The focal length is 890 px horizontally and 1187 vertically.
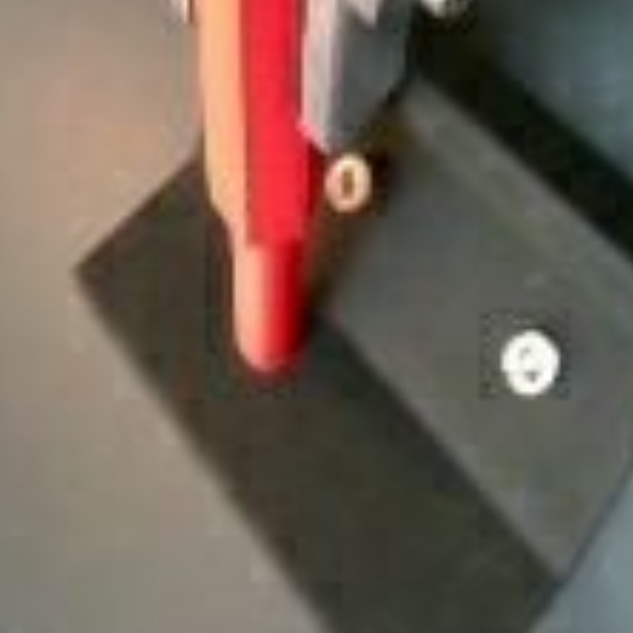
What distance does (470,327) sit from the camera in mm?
196

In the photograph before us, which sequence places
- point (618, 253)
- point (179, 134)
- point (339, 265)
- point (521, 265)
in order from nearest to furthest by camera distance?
point (618, 253)
point (521, 265)
point (339, 265)
point (179, 134)

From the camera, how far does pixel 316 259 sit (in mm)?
217

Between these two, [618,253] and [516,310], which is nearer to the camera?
[618,253]

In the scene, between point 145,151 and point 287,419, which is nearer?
point 287,419

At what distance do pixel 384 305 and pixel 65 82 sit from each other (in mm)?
128

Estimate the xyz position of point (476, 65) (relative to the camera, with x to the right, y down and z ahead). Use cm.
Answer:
(3.2, -3.9, 18.2)

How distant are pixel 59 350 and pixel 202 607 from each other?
0.258ft

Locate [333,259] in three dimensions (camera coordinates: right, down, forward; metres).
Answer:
(0.004, -0.010, 0.214)

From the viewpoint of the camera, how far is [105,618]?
11.11 inches

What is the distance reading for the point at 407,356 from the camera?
0.205 meters

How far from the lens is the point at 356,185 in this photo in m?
0.202

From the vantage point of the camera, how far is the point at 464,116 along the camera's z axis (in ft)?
0.486

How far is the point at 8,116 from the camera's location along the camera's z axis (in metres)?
0.291

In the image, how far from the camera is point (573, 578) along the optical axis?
0.641 ft

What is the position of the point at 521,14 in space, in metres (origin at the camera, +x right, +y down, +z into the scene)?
(0.043, -0.048, 0.190)

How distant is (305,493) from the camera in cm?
19.6

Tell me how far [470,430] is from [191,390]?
0.063 m

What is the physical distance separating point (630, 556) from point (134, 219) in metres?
0.129

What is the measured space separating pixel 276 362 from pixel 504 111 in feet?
0.234

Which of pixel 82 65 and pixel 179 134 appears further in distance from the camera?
pixel 82 65

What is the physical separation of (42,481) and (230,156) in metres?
0.169

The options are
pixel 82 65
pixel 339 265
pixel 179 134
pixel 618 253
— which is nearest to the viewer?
pixel 618 253
